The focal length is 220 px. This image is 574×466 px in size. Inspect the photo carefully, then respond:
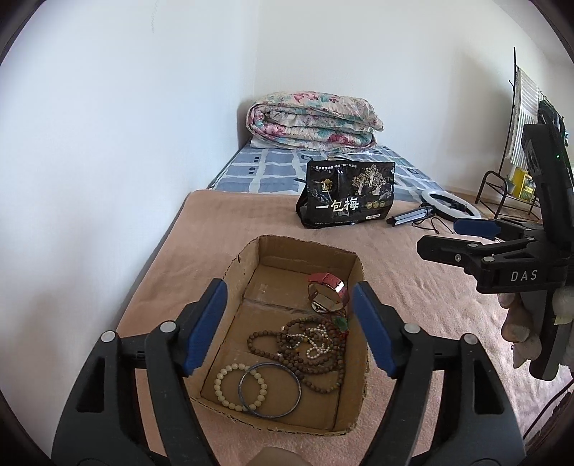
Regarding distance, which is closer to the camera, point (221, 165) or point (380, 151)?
point (221, 165)

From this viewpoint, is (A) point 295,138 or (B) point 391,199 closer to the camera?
(B) point 391,199

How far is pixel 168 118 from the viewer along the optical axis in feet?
1.322

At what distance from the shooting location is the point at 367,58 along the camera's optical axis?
1.208m

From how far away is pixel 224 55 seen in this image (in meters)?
0.661

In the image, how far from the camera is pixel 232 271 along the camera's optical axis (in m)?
0.290

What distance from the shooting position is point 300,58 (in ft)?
4.058

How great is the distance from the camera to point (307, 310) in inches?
11.83

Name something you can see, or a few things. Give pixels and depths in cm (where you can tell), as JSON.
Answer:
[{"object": "dark bangle", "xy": [269, 389]}, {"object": "tan blanket", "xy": [222, 222], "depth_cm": 48.6}, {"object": "red-strapped watch", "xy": [328, 287], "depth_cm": 27.3}, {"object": "shallow cardboard box", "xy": [353, 267], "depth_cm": 33.0}, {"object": "folded floral quilt", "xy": [316, 122], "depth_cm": 107.3}, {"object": "cream bead bracelet", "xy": [230, 380]}]

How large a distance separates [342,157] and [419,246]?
3.326 ft

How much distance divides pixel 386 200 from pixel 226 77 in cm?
78.0

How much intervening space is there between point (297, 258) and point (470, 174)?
2.339m

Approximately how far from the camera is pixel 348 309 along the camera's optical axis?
0.295 meters

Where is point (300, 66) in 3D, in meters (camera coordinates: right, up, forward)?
(0.093, 1.133, 1.269)

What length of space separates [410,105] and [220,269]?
1.834m

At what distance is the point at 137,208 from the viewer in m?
0.335

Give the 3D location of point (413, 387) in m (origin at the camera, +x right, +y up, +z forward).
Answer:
(0.040, -0.051, 0.047)

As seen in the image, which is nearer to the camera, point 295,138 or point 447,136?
point 295,138
